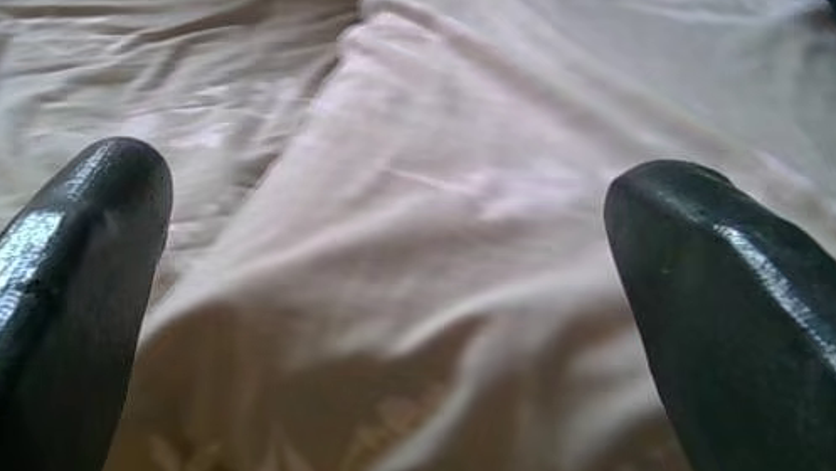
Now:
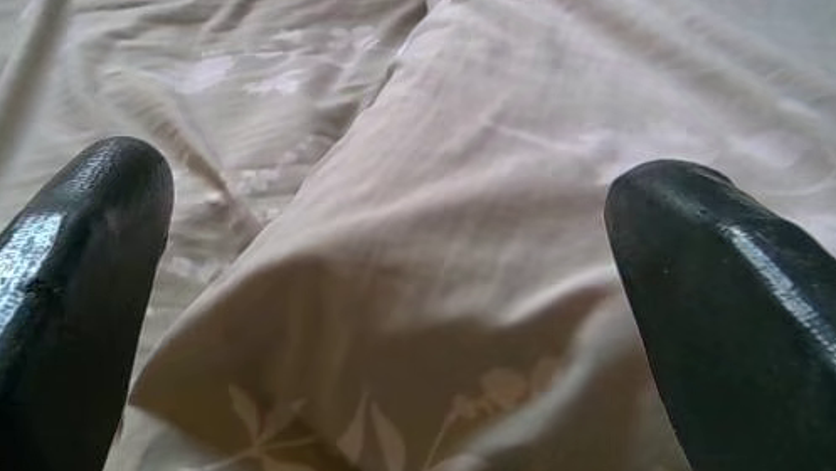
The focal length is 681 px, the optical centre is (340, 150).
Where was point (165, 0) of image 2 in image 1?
[92, 62]
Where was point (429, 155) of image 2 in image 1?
[330, 201]
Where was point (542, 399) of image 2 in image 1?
[432, 422]
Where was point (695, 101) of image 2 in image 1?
[572, 138]
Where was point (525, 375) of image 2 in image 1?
[416, 402]
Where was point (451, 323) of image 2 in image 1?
[348, 358]
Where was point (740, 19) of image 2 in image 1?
[616, 60]
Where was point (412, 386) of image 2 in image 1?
[317, 420]
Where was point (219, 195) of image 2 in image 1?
hidden
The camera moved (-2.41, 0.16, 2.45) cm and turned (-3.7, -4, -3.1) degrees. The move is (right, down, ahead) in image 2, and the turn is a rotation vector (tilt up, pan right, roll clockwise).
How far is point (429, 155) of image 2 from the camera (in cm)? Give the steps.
Match in image 1: (330, 201)
Lens distortion: small
With the camera's turn undone = (330, 201) rotated by (3.7, 4, 3.1) degrees = (376, 158)
Disparity in x = 376 - 429 = -53 px
Pixels from centre = 376 - 340 = 36 px
Depth = (focal length * move right - pixels from centre * move ahead) / disparity = (681 * (-2.41) - 36 * 2.45) / (-53) = (-1641.21 - 88.2) / (-53) = -1729.41 / (-53) = 32.6 cm
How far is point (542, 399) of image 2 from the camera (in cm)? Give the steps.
Match in image 1: (432, 422)
Lens distortion: small
With the camera's turn undone = (432, 422) rotated by (3.7, 4, 3.1) degrees = (465, 381)
Disparity in x = 465 - 542 = -77 px
Pixels from centre = 465 - 340 = 125 px
Depth = (focal length * move right - pixels from centre * move ahead) / disparity = (681 * (-2.41) - 125 * 2.45) / (-77) = (-1641.21 - 306.25) / (-77) = -1947.46 / (-77) = 25.3 cm
